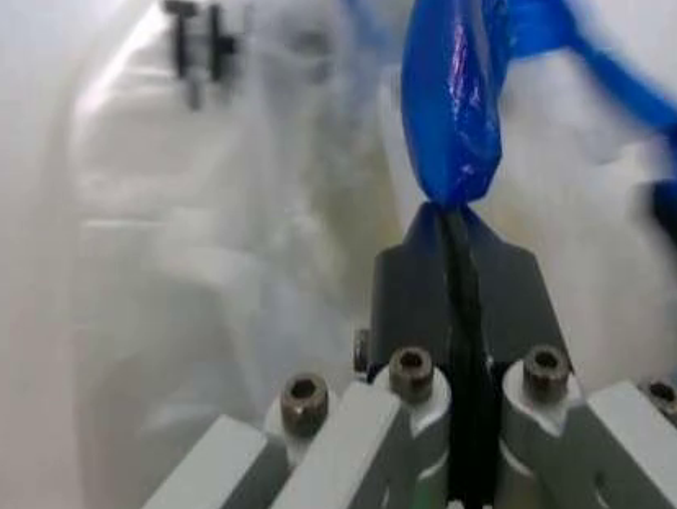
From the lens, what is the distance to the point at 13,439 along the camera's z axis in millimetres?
355

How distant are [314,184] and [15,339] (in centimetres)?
18.6

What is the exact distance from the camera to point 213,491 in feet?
0.236

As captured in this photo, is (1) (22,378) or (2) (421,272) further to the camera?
(1) (22,378)

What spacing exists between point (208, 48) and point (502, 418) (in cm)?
22.6

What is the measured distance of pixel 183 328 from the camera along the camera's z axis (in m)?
0.315

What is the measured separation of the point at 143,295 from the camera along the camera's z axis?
301 mm

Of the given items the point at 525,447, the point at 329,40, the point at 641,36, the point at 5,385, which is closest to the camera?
the point at 525,447

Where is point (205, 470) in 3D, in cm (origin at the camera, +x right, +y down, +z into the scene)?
(-1.8, 2.2, 7.5)

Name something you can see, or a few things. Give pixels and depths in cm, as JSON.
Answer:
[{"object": "bag", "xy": [241, 215], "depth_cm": 30.4}]

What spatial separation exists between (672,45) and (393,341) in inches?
18.03

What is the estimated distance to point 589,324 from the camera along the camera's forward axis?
1.715 ft

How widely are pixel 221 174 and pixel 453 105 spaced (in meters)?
0.189

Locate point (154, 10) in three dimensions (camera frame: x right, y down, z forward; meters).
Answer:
(-0.089, -0.090, 0.268)

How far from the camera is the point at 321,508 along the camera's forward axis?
65 mm

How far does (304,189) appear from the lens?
308 millimetres

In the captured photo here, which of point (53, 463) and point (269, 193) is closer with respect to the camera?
point (269, 193)

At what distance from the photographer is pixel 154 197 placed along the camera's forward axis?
0.286 m
